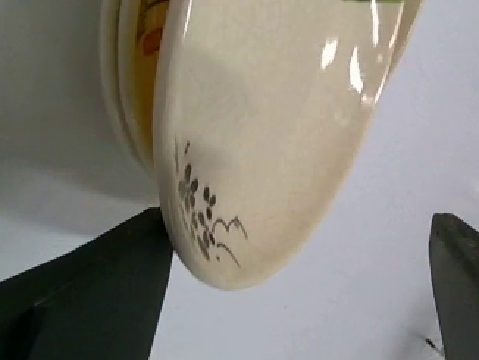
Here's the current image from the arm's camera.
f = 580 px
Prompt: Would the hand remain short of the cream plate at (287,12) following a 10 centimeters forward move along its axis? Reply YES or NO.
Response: NO

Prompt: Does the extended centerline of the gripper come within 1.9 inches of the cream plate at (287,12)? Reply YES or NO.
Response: YES

